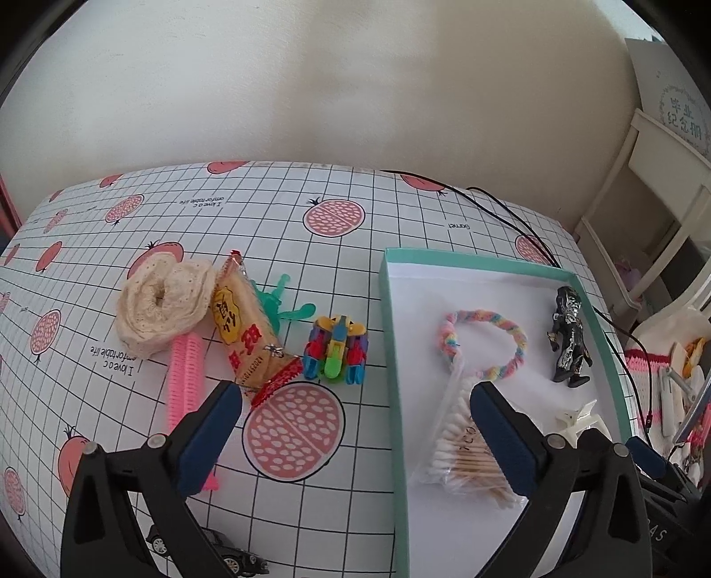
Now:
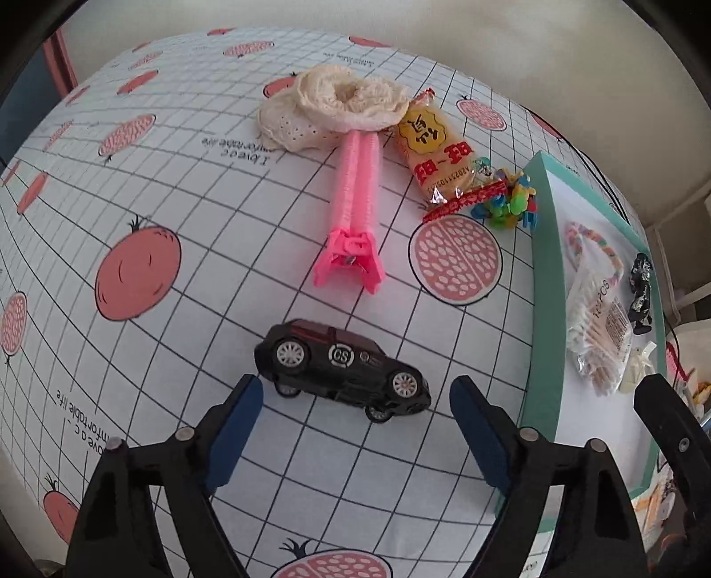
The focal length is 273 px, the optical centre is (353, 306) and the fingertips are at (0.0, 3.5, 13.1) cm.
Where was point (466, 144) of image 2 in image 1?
[265, 321]
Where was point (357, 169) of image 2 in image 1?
[180, 376]
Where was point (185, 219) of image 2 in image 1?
[95, 431]
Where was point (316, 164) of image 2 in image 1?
[164, 367]
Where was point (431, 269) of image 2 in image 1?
[265, 454]
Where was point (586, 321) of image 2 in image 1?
[450, 459]
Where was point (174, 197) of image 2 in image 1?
[84, 409]
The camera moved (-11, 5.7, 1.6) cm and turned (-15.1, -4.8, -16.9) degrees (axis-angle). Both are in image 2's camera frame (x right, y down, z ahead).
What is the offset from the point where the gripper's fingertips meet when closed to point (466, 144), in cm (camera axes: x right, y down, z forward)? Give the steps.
Same point in image 1: (265, 321)
Lens distortion: too large to triangulate
Depth ~ 14.0 cm
Right of the camera ~ 7.2 cm
Down from the camera ~ -10.3 cm
From the fingertips = (right, down, depth) - fingertips = (7.2, -10.3, 14.0) - (0.0, 3.5, 13.1) = (7.2, -13.8, 0.9) cm
Between the fingers? no
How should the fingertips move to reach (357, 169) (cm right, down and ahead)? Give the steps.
Same point in image 1: (180, 376)
Lens distortion: too large to triangulate
Depth ~ 14.4 cm
Right of the camera ~ 0.2 cm
Down from the camera ~ -7.9 cm
From the fingertips = (right, down, depth) - fingertips = (0.2, -7.9, 14.4) - (0.0, 3.5, 13.1) = (0.2, -11.4, 1.3) cm
Between the fingers? no
